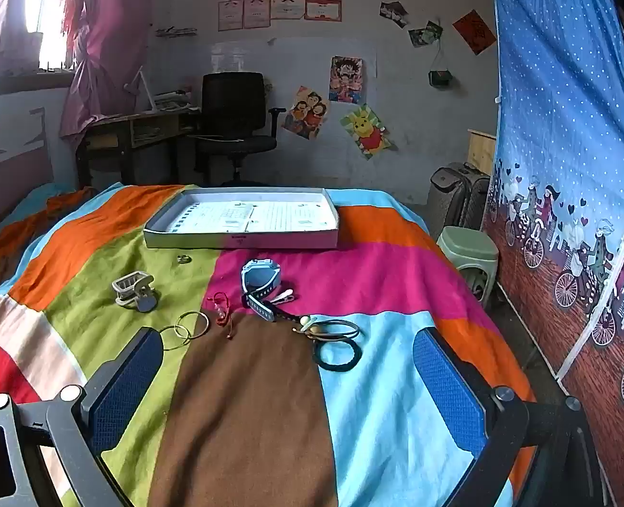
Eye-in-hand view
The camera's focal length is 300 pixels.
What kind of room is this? Bedroom
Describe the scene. A two-jawed gripper faces a bed with a colorful striped cover, where a shallow box, a watch and several small loops and trinkets are laid out. Behind the bed are a desk, a black office chair and a wall with colorful pictures. A blue patterned curtain hangs on the right, near a stool and a suitcase.
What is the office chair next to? A desk
Which one is closer up, point column 316, row 432 or point column 309, row 130? point column 316, row 432
Depth estimate for the light blue watch at column 260, row 282, please. 17.0 in
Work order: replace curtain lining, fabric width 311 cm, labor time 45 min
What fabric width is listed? 311 cm
Could you estimate how far the green stool at column 468, row 257 is from the camera? 39.5 in
nearer the camera? the shallow white box lid at column 242, row 239 or the suitcase at column 455, row 196 the shallow white box lid
